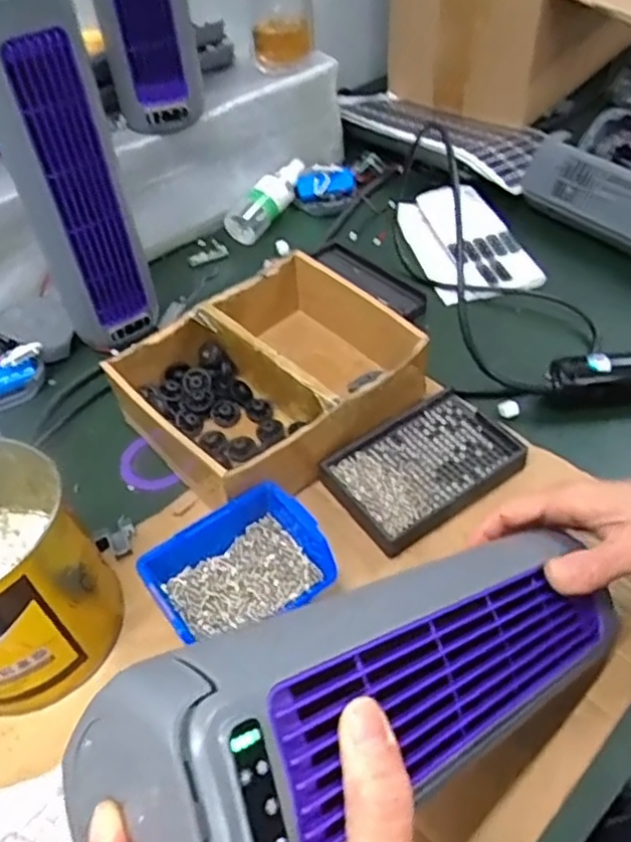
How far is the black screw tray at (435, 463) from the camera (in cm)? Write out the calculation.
Edges: (359, 525), (504, 425)
Real size ≈ 13.7 cm
Size in pixels = √((504 − 359)² + (525 − 425)²) = 176 px
Focal length ≈ 680 px
Depth = focal length × real size / size in pixels = 680 × 13.7 / 176 = 52.9 cm
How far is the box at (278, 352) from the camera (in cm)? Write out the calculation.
Edges: (158, 456), (398, 313)
Real size ≈ 22.8 cm
Size in pixels = √((398 − 158)² + (456 − 313)²) = 279 px
Depth = focal length × real size / size in pixels = 680 × 22.8 / 279 = 55.6 cm
